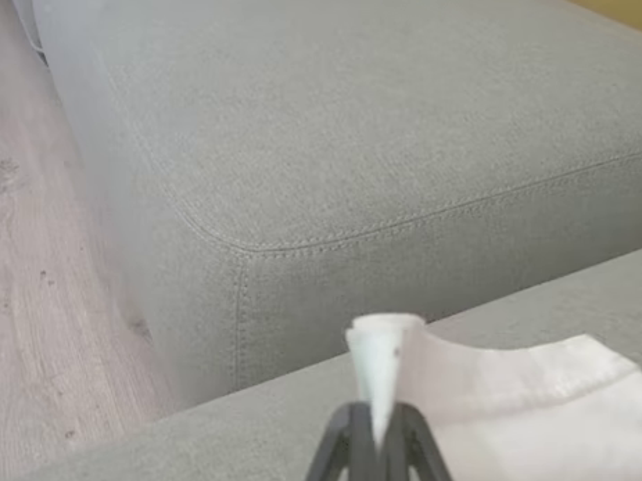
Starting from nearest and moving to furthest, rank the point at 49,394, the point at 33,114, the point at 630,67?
the point at 630,67 → the point at 49,394 → the point at 33,114

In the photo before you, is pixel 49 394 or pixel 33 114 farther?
pixel 33 114

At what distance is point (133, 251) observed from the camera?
62.0 cm

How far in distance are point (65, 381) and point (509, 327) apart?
667 millimetres

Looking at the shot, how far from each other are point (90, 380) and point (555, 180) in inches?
23.66

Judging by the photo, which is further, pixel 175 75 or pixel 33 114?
pixel 33 114

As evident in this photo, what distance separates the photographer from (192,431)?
0.28 meters

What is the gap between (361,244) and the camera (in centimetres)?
46.3

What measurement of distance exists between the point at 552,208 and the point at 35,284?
2.562 ft

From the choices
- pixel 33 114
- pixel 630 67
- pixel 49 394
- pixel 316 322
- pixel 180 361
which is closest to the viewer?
pixel 316 322

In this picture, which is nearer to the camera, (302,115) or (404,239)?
(404,239)

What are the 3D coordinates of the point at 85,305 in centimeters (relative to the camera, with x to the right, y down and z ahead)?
(-32.7, 9.2, 96.6)

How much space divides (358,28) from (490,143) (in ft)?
0.77

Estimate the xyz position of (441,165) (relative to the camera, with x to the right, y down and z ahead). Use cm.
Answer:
(8.8, -5.3, 50.4)

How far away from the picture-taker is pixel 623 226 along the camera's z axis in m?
0.53

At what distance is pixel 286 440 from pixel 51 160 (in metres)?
1.22

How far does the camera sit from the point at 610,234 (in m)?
0.52

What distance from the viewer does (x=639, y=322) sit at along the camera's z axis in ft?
1.00

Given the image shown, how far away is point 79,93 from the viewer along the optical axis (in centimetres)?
82.7

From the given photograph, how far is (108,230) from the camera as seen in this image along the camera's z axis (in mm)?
1130

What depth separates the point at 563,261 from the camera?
511 millimetres

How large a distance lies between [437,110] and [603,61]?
0.19 meters

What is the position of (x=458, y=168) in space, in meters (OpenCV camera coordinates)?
(0.100, -0.051, 0.503)
